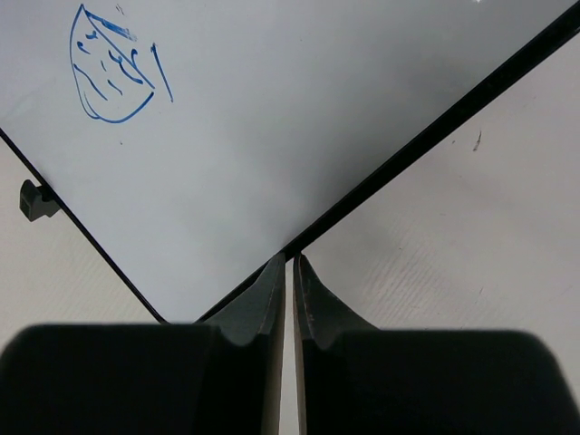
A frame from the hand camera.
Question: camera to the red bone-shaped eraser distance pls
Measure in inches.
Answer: not in the image

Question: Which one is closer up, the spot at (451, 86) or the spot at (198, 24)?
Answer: spot at (451, 86)

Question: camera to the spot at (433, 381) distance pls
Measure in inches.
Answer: 1.2

